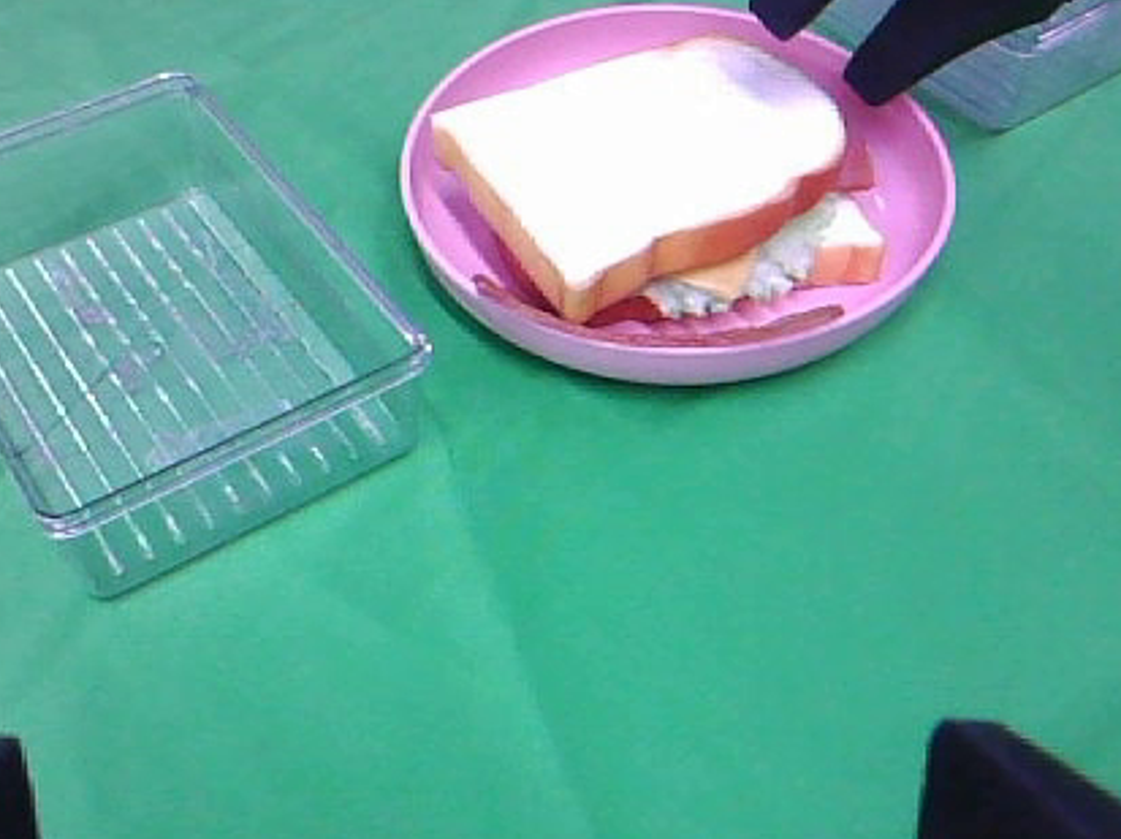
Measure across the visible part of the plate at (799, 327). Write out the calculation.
True span ≈ 20.6 cm
Edges: (403, 194), (954, 194)
Span in the image = 954 - 403 = 551 px
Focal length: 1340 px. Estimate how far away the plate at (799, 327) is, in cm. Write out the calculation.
Depth = focal length · true span / span in the image = 1340 · 20.6 / 551 = 50.1 cm
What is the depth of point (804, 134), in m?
0.493
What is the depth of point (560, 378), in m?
0.486
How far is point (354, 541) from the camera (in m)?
0.441
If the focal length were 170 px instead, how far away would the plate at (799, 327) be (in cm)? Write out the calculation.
Depth = focal length · true span / span in the image = 170 · 20.6 / 551 = 6.4 cm
